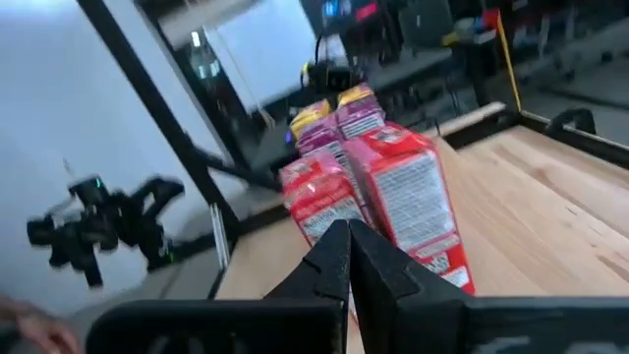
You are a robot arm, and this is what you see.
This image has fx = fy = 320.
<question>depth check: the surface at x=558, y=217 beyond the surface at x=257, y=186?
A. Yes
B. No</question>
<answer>B. No</answer>
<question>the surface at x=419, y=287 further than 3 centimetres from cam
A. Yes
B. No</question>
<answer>A. Yes</answer>
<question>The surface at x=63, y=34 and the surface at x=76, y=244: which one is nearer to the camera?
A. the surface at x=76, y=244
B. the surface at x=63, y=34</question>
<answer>A. the surface at x=76, y=244</answer>
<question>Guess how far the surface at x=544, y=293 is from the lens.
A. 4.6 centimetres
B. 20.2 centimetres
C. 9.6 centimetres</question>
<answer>B. 20.2 centimetres</answer>
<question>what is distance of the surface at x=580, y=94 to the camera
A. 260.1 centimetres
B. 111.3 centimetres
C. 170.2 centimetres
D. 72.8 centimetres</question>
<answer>A. 260.1 centimetres</answer>
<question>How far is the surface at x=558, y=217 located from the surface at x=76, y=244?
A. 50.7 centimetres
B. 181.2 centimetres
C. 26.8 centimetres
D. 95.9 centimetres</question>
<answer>D. 95.9 centimetres</answer>
